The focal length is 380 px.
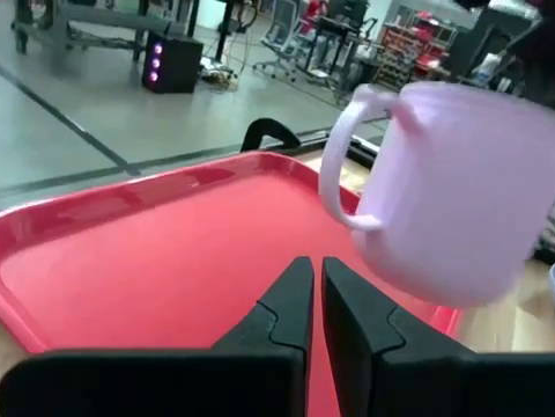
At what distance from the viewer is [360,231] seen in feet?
0.591

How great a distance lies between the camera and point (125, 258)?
34.1 cm

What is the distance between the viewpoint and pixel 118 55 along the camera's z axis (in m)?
4.034

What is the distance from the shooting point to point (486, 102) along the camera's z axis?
0.145m

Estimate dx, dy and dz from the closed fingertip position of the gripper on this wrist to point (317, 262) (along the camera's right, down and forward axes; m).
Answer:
(0.033, 0.041, 0.316)

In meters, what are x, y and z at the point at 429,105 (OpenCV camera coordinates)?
(0.065, -0.043, 0.158)

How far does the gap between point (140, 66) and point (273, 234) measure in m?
4.009

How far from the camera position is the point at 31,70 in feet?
9.850

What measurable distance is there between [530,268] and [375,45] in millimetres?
4634

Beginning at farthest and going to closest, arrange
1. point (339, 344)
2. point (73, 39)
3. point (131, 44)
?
point (131, 44) → point (73, 39) → point (339, 344)

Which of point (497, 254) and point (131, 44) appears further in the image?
point (131, 44)

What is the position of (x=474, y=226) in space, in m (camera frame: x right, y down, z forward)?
(0.083, 0.008, 0.155)

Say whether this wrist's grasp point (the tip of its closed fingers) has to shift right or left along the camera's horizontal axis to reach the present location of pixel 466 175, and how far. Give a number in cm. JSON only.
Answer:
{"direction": "right", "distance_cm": 6.5}

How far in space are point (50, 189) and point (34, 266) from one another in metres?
1.754

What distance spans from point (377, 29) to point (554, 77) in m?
4.992

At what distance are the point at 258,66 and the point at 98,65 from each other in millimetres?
2234

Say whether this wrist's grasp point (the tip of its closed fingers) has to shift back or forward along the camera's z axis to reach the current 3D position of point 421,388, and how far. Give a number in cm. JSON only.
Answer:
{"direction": "back", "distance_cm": 6.5}

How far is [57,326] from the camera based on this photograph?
0.869 ft

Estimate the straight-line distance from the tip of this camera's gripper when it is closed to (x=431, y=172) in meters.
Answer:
0.081

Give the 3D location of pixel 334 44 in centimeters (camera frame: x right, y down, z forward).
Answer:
(74.8, -213.2, 487.1)

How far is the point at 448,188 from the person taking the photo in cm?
15.6

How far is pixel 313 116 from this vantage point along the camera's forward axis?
4267 millimetres

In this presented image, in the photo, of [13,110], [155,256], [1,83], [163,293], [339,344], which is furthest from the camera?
[1,83]

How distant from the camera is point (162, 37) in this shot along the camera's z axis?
3.146 m

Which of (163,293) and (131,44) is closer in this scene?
(163,293)

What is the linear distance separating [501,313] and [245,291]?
1.071ft

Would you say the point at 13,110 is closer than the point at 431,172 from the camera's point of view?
No
